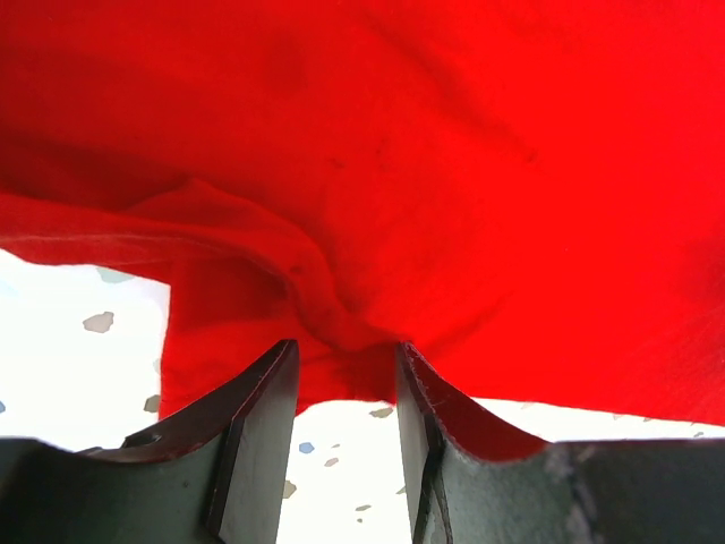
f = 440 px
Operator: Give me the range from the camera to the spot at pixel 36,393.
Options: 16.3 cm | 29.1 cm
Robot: 16.3 cm
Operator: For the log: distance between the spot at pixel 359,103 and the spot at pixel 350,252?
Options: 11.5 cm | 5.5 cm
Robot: 5.5 cm
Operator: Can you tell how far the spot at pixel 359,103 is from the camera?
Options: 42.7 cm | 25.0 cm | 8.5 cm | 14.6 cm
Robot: 14.6 cm
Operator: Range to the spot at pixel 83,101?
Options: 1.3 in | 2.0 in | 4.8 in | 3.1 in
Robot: 4.8 in
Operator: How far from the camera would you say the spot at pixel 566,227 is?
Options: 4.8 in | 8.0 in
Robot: 8.0 in
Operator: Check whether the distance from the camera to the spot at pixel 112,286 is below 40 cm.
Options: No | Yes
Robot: Yes
